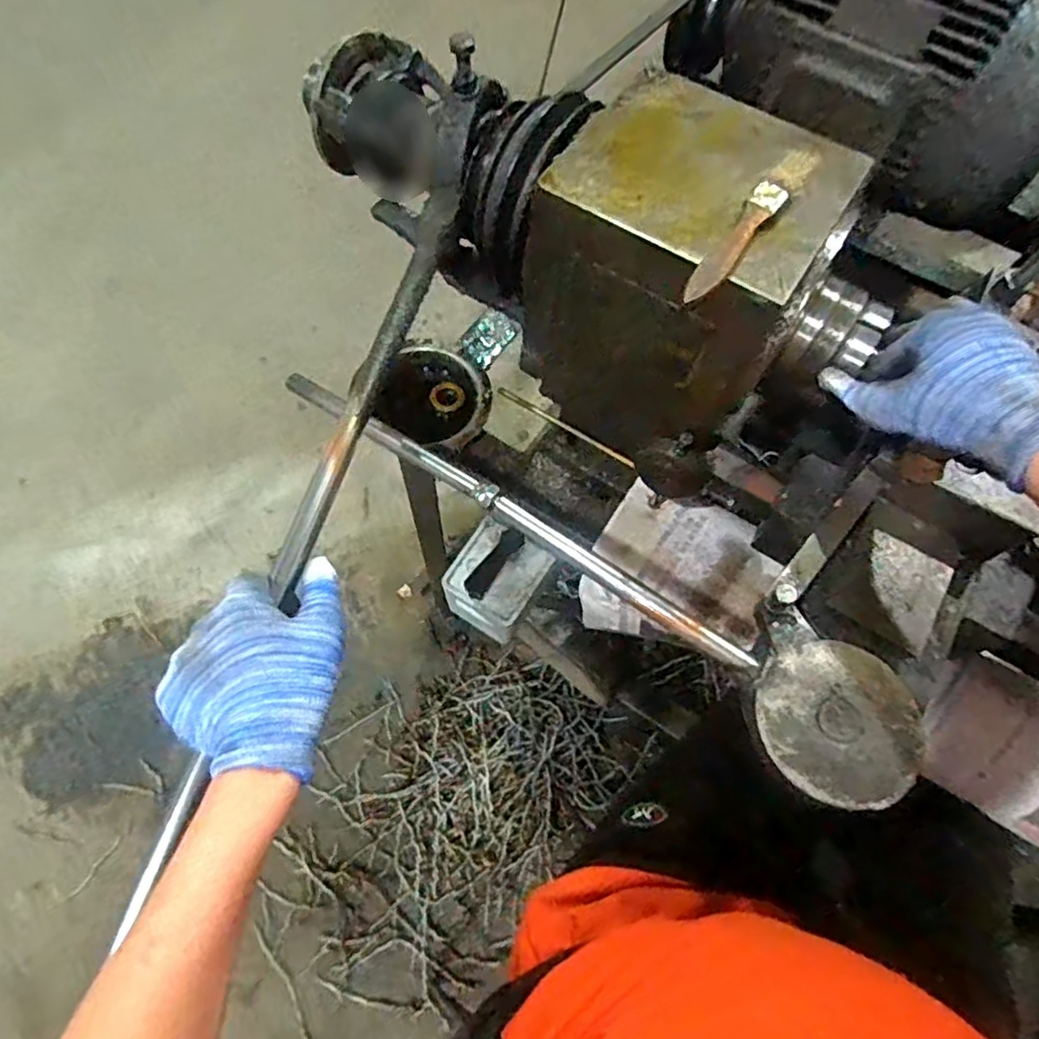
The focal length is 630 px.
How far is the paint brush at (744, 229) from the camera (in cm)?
38.1
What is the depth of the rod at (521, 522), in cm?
47.0
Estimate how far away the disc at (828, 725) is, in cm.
39.2
